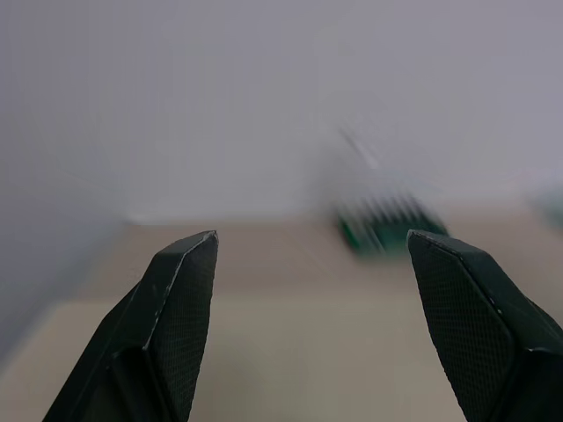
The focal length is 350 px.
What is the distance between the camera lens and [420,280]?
0.098 m

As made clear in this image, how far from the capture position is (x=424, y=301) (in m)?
0.094

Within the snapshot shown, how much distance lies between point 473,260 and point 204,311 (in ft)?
0.211

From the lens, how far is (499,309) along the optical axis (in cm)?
6.2

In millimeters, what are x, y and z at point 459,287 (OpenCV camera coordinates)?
(37, 16, 73)

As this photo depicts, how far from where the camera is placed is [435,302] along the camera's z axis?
8.7 centimetres

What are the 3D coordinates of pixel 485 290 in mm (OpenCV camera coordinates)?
(39, 15, 66)

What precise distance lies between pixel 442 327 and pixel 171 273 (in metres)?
0.063

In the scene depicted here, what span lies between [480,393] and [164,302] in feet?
0.206

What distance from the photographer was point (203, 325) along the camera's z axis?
0.087 metres

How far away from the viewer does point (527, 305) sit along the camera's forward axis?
63 mm

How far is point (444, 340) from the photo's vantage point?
3.19 inches

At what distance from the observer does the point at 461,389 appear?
73mm

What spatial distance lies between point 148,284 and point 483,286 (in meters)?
0.065

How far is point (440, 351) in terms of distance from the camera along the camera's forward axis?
0.274 ft

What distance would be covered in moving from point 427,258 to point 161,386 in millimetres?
70

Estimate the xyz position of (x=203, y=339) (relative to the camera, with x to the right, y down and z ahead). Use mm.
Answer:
(-20, 32, 87)
